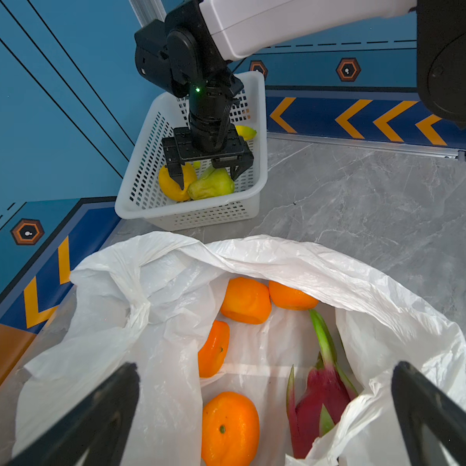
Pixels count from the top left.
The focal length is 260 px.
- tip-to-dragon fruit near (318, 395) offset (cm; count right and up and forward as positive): [+5.6, -18.0, +10.9]
